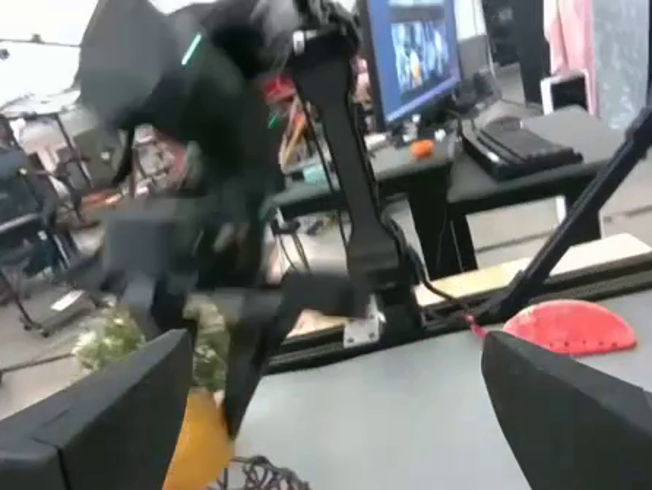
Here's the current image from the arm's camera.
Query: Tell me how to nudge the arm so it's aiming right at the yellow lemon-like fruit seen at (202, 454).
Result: left: 6.2 cm, down: 12.9 cm
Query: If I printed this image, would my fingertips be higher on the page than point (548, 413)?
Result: yes
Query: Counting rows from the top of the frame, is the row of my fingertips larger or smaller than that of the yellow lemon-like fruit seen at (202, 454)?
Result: smaller
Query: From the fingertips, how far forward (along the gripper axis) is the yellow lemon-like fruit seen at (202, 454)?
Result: ~11.2 cm
